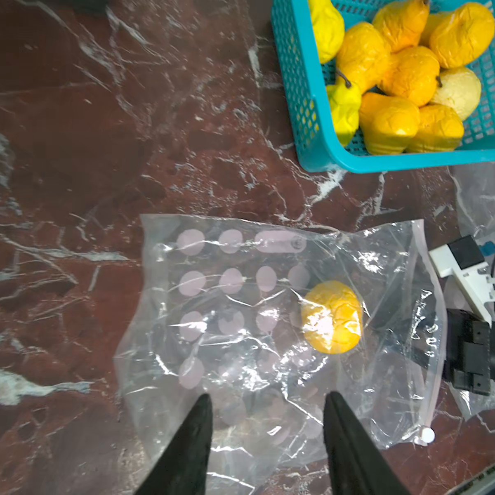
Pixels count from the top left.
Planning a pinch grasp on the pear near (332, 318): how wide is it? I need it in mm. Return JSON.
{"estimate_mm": 61}
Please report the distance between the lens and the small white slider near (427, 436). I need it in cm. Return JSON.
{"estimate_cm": 30.0}
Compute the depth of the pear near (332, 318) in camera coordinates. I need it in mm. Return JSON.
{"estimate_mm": 272}
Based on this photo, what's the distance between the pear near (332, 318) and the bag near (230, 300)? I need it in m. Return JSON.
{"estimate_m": 0.104}
